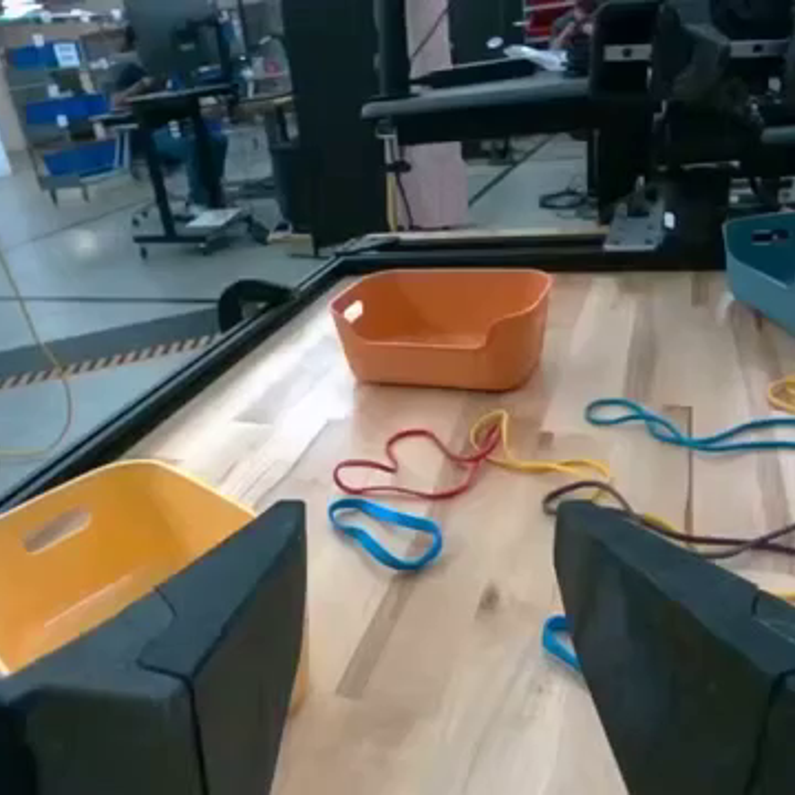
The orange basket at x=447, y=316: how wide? Somewhere near 145 millimeters.
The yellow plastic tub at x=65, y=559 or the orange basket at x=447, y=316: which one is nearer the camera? Closer: the yellow plastic tub
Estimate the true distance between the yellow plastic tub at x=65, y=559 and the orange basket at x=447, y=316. My estimate is 354 millimeters.
